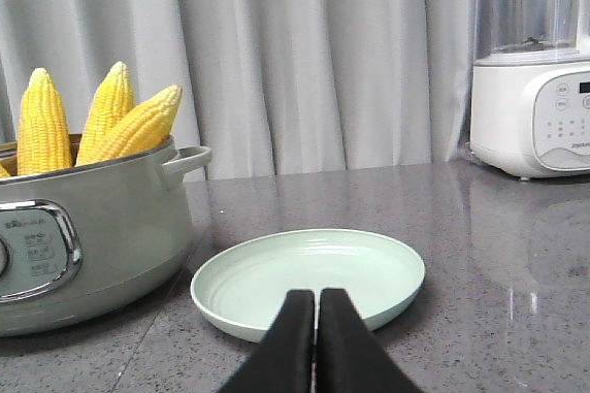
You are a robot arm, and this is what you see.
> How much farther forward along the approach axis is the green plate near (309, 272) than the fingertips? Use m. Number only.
0.321
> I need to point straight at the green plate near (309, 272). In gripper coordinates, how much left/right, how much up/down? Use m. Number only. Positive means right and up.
-0.005, -0.166
